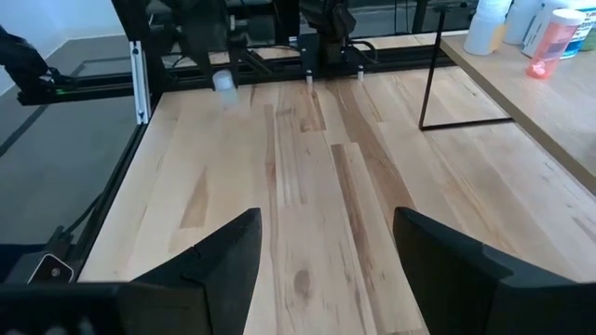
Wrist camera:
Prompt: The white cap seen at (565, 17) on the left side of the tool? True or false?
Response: false

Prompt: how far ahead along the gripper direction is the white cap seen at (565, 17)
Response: around 0.223 m

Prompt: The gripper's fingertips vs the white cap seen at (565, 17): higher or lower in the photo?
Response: lower

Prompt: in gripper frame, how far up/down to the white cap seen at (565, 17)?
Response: up 0.091 m

